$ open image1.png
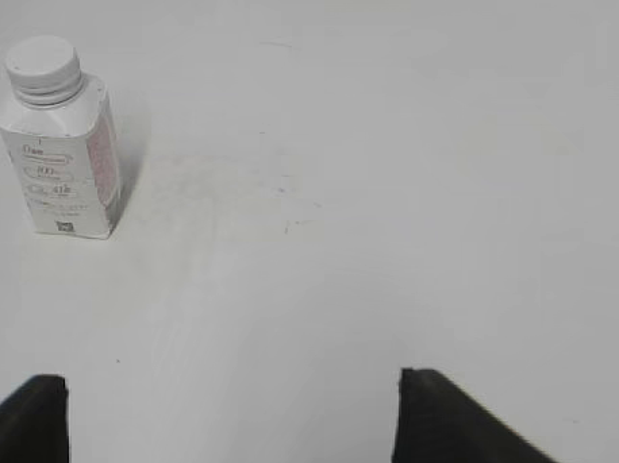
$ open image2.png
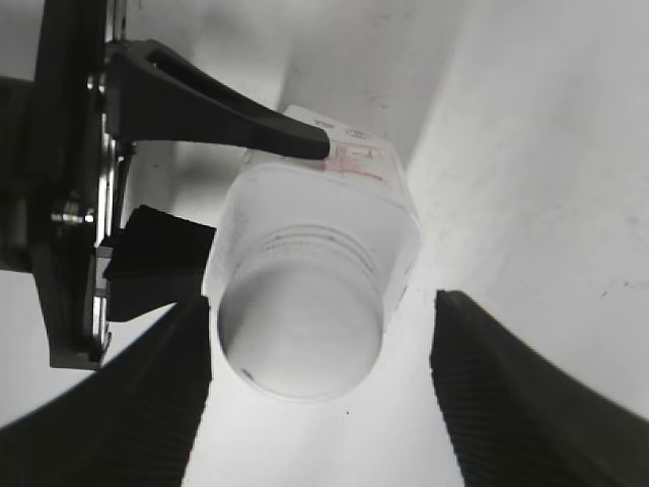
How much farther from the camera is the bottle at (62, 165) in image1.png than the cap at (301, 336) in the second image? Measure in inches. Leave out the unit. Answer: 10.8
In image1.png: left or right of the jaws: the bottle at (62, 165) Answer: left
